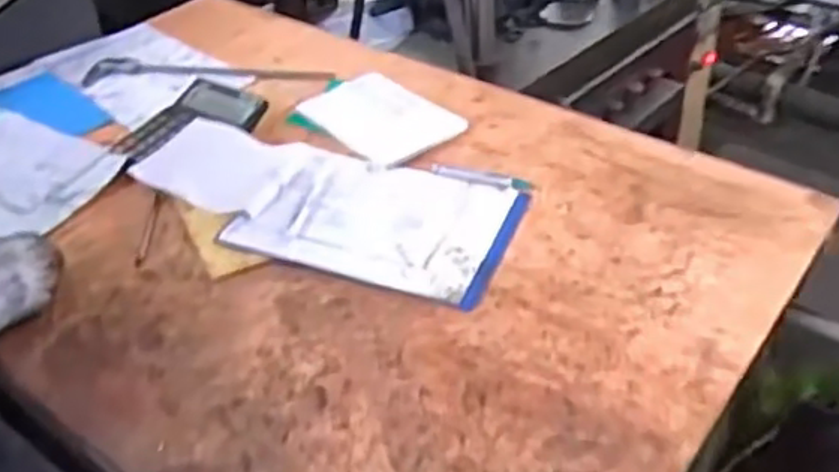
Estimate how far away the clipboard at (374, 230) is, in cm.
105.3
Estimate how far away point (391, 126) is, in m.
1.282
